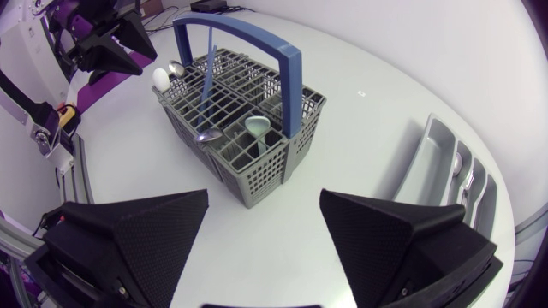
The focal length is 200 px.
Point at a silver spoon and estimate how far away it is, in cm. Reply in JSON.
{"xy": [205, 135], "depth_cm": 18.3}
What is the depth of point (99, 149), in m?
0.337
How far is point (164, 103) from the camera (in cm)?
23.7
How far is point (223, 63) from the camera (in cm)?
28.0
